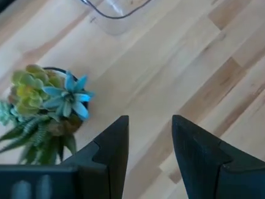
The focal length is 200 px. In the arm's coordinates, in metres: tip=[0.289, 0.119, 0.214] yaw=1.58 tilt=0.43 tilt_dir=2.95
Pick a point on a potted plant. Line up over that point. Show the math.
Potted plant: at (48, 103)
Spot straight below the gripper: (129, 111)
Error right in the image ≈ -0.096 m
Error up in the image ≈ 0.013 m
Image right, in the arm's axes = (cos(yaw), sin(yaw)) = (cos(1.58), sin(1.58)) = (-0.009, 1.000)
Image up, in the arm's axes = (-sin(yaw), cos(yaw)) = (-1.000, -0.009)
Move = error right * image right + error up * image up = -0.096 * (-0.009, 1.000) + 0.013 * (-1.000, -0.009) = (-0.012, -0.096) m
Target = tip + move = (0.289, 0.119) + (-0.012, -0.096) = (0.277, 0.023) m
Length of the move = sqrt((-0.012)^2 + (-0.096)^2) = 0.097 m
Lined up to begin with (within 0.02 m)? 0.097 >= 0.02, so no
